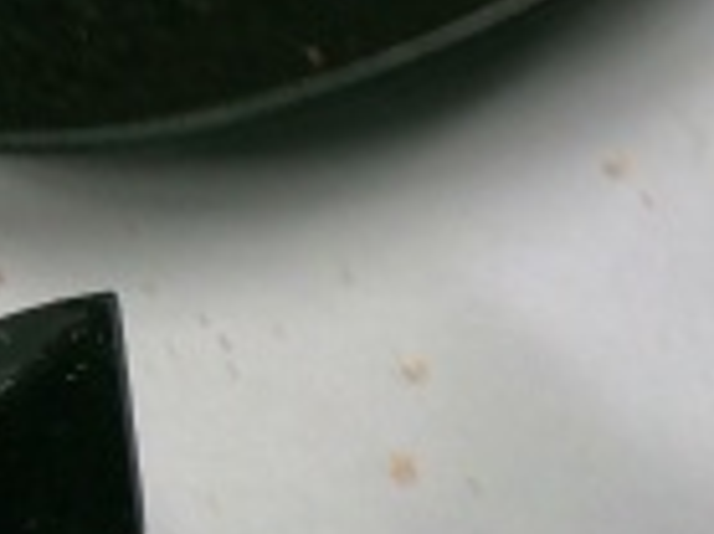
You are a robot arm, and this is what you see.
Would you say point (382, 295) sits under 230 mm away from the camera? Yes.
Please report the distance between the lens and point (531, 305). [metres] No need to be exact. ~0.14 m.
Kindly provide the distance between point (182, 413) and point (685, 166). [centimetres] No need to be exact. ~7 cm.
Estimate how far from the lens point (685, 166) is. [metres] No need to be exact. ~0.15 m.
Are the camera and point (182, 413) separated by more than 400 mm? No.
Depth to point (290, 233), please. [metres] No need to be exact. ~0.16 m.
